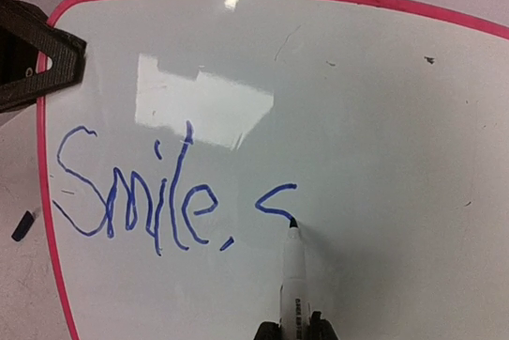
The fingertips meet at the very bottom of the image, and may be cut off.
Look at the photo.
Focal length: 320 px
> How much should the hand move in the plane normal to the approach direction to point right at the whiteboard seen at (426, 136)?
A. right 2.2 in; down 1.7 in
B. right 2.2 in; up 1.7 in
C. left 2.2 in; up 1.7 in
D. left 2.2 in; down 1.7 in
B
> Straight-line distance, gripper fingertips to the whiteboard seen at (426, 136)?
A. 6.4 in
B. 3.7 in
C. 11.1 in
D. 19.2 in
B
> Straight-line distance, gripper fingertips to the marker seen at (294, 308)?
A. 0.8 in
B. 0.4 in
B
